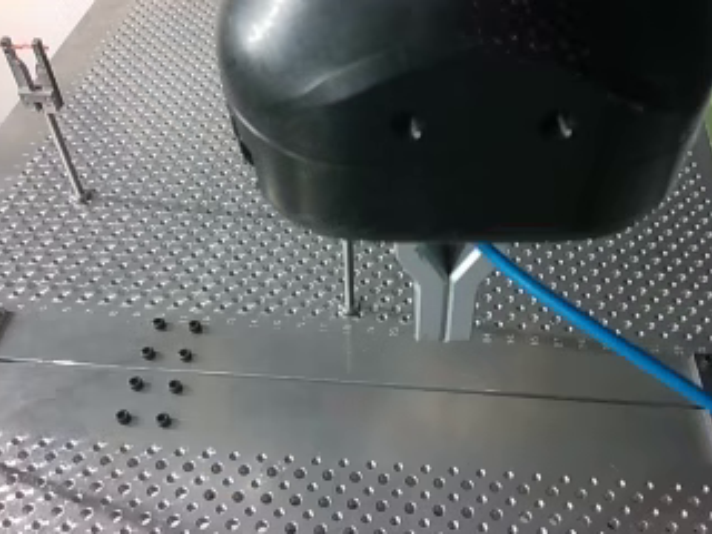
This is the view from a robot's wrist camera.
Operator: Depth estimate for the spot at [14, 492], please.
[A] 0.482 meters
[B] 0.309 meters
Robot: A
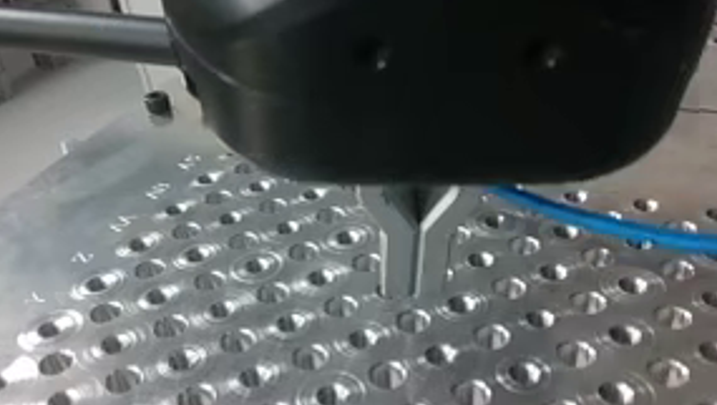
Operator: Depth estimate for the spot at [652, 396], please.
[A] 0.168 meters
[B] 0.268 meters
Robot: A
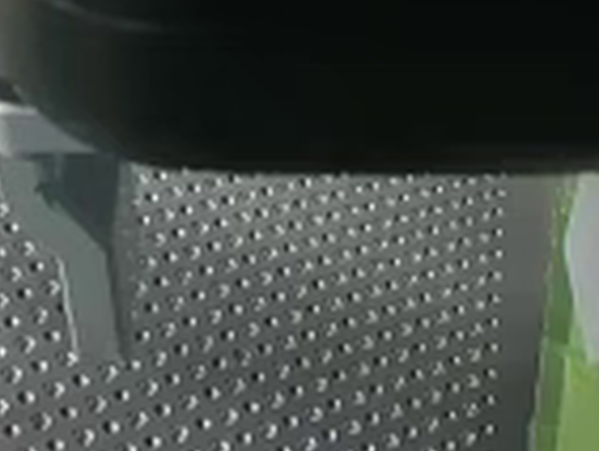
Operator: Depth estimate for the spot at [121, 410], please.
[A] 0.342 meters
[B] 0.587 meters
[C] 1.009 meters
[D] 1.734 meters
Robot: B
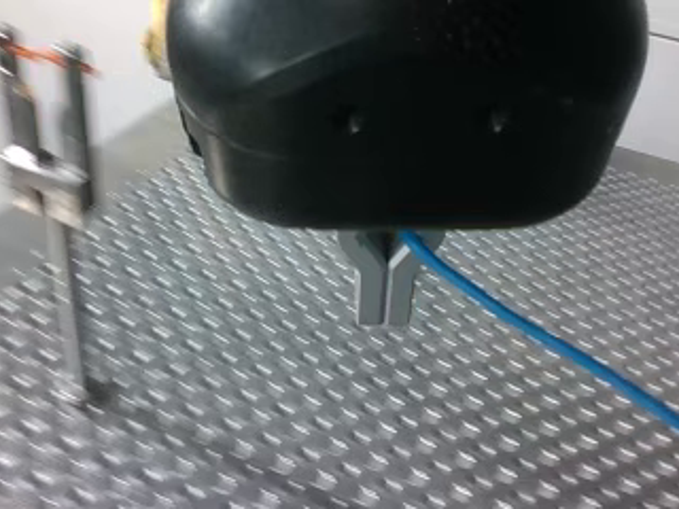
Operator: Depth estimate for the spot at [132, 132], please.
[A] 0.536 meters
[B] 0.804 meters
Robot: A
